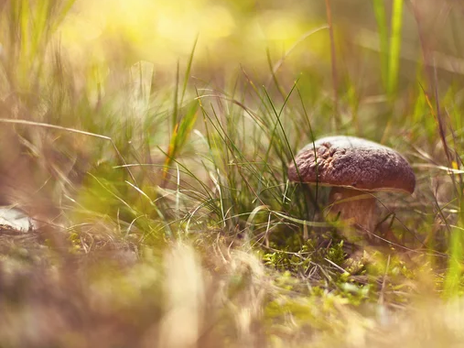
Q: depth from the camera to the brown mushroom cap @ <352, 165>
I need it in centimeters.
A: 34.4 cm
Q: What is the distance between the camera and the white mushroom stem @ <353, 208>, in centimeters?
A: 37.1 cm
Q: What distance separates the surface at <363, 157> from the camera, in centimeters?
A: 34.6 cm
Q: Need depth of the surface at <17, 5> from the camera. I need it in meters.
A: 0.344 m
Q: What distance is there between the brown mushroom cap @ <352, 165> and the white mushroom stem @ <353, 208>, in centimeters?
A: 3.7 cm
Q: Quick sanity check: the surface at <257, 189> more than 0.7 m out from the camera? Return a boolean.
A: false
